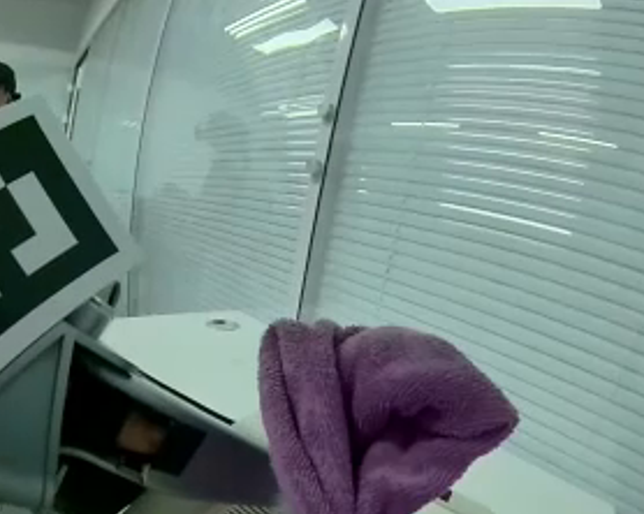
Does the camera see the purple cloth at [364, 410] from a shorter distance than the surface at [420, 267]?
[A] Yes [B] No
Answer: A
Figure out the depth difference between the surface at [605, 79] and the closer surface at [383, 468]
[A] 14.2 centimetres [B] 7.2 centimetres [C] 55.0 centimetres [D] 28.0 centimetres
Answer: D
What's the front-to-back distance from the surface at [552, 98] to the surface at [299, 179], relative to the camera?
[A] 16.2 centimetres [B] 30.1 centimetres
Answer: B
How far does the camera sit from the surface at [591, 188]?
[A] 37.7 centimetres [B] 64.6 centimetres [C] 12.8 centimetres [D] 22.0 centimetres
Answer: A
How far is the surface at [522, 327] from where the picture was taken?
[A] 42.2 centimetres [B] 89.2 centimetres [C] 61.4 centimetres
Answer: A
